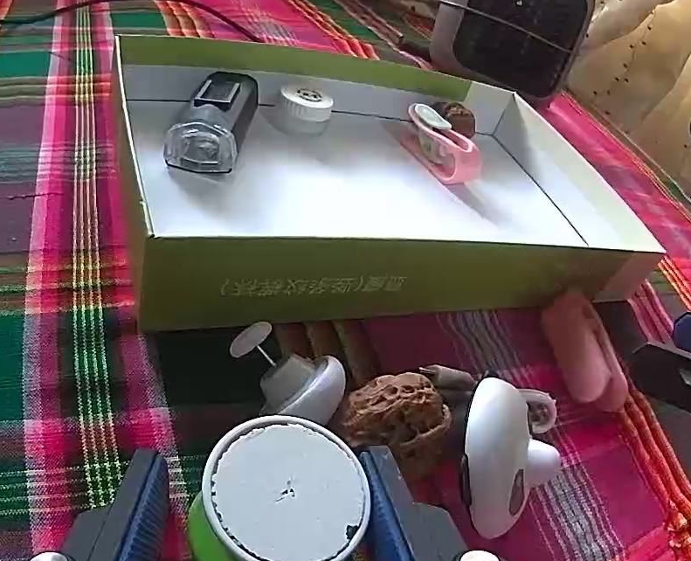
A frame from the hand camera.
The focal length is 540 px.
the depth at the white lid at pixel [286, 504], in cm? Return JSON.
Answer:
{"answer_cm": 9.5}
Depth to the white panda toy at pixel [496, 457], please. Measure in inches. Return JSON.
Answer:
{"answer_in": 5.0}
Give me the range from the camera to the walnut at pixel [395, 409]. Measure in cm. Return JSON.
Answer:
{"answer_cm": 12.6}
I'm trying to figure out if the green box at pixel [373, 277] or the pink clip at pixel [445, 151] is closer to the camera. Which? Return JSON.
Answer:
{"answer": "green box"}
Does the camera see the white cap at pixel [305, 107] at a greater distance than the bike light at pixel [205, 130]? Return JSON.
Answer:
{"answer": true}
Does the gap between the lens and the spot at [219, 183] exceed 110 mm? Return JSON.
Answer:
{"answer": true}
